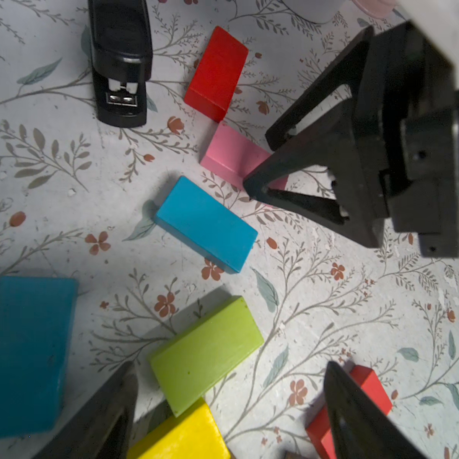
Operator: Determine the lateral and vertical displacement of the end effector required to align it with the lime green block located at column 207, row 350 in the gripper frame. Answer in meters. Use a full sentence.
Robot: The sideways and vertical offset from the gripper's axis to the lime green block located at column 207, row 350 is 0.012 meters to the left and 0.030 meters down.
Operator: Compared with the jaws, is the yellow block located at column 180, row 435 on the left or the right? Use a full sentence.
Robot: Compared with the jaws, the yellow block located at column 180, row 435 is off to the left.
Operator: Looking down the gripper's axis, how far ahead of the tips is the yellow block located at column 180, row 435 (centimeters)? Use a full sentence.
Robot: The fingertips would draw level with the yellow block located at column 180, row 435 after a forward move of 0.7 centimeters.
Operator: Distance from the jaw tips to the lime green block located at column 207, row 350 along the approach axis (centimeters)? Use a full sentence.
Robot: The forward distance from the fingertips along the gripper's pointing direction to the lime green block located at column 207, row 350 is 3.5 centimeters.
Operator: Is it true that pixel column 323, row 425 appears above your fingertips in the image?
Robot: No.
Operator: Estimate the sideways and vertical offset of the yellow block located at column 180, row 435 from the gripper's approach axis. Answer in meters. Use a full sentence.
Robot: To line the gripper up with the yellow block located at column 180, row 435 in its own frame, it should move 0.024 meters to the left and 0.054 meters down.
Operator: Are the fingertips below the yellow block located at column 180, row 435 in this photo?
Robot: No.
